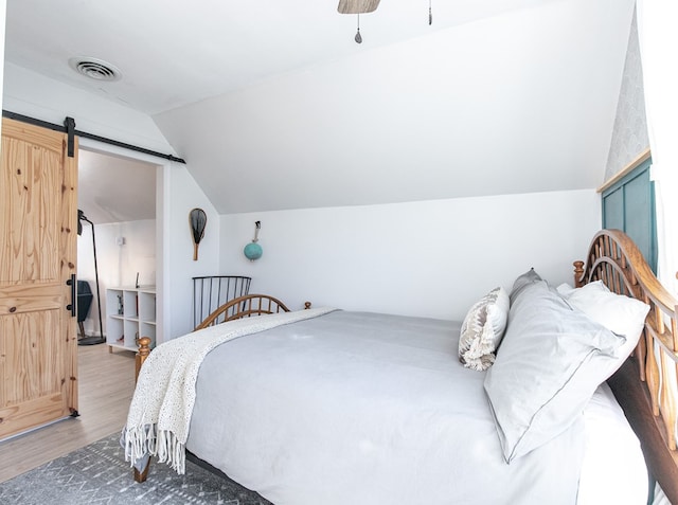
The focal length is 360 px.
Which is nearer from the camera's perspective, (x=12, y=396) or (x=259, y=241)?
(x=12, y=396)

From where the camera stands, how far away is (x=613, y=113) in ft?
6.95

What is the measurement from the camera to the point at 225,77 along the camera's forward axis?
2.63 m

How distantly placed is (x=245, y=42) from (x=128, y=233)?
3.69 metres

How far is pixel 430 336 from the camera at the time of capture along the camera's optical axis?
2.17 meters

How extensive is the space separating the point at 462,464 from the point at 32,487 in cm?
217

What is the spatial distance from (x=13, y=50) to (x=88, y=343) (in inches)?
145

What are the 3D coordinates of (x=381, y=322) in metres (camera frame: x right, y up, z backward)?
(0.31, -0.50, -2.61)

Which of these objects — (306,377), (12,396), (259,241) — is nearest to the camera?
(306,377)

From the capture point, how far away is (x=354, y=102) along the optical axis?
256cm

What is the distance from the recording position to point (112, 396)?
304cm

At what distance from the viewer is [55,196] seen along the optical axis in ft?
8.41

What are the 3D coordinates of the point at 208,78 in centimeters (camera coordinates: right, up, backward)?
(-96, 127, -265)

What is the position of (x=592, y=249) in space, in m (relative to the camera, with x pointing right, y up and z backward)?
(1.50, 0.02, -2.14)

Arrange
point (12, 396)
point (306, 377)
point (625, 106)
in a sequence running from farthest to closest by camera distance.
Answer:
point (12, 396) > point (625, 106) > point (306, 377)

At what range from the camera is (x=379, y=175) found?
118 inches

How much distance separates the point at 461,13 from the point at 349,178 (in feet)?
4.92

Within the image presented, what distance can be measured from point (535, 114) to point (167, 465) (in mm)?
2998

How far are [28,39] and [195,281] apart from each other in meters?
2.35

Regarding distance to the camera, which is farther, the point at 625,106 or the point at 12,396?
the point at 12,396

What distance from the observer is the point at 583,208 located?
254 cm

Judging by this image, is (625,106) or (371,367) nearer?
(371,367)

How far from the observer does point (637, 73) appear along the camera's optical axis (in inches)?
69.2
